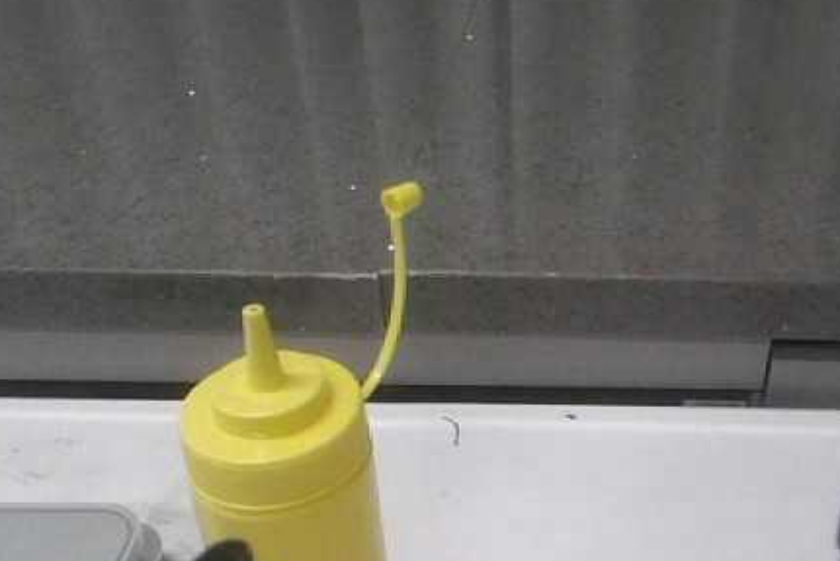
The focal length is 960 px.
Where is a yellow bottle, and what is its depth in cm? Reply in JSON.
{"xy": [276, 431], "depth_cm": 30.6}
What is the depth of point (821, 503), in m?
0.51
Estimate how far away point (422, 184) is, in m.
0.62
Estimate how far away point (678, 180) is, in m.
0.63
